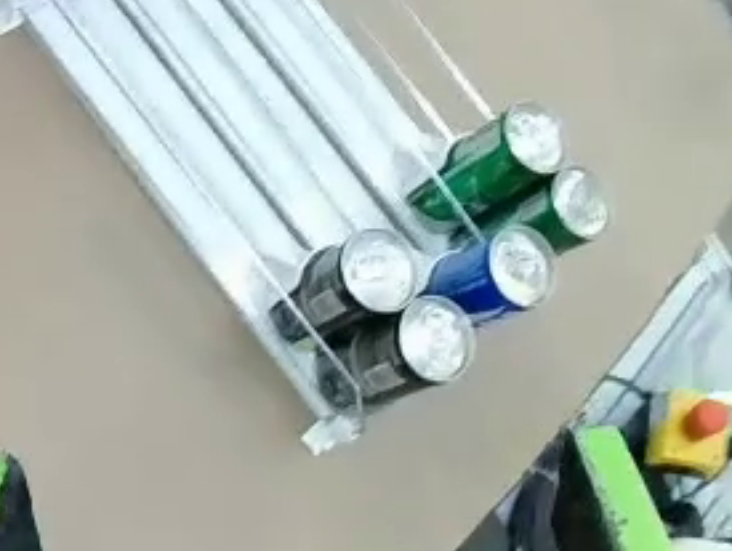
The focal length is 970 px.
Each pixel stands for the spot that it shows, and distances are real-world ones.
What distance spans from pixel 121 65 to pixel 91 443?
0.856ft

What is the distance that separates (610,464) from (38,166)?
0.545 m

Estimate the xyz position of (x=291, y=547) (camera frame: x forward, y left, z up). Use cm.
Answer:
(62.5, 4.6, -18.1)

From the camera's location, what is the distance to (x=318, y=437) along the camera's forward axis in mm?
645

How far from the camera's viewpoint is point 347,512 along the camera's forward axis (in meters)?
0.651

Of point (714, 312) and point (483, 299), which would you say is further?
point (714, 312)

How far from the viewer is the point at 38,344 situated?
577 mm

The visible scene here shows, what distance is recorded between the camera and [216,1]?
69.8 cm

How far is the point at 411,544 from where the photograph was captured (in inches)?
26.31

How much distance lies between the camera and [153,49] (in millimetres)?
660

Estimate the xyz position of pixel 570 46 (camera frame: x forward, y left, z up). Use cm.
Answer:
(87.8, -19.6, 21.1)

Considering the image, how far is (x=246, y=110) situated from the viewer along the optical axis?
68.5cm

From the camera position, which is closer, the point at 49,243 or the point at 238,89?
the point at 49,243

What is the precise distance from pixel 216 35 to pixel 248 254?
0.168 metres

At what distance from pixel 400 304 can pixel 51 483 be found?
0.238m

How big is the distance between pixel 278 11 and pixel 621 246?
0.364 metres

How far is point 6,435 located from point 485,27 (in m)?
0.531

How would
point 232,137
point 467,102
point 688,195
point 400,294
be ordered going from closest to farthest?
point 400,294 → point 232,137 → point 467,102 → point 688,195

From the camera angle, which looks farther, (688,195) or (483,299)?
(688,195)

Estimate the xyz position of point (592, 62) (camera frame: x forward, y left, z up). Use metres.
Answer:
(0.886, -0.218, 0.197)

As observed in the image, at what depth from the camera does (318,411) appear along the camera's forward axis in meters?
0.655

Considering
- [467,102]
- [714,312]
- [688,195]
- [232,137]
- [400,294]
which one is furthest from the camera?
[714,312]

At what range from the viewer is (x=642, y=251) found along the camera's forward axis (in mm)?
851
